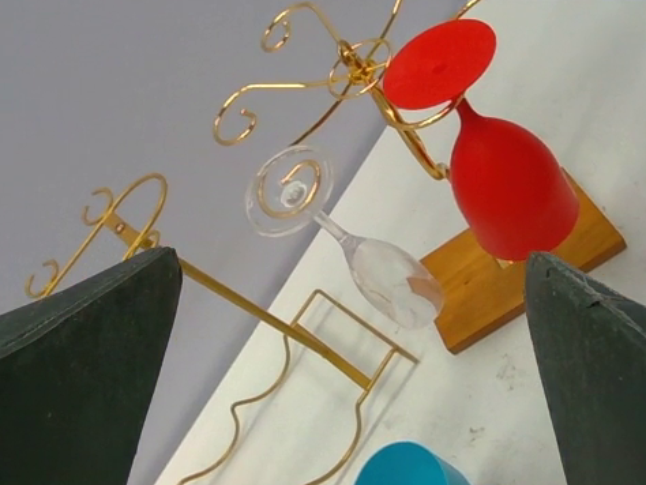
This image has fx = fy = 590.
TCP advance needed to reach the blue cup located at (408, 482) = 1.3 inches
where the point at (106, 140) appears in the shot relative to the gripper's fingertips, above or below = above
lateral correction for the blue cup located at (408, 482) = right by 1.3 inches
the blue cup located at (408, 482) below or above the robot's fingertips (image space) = below
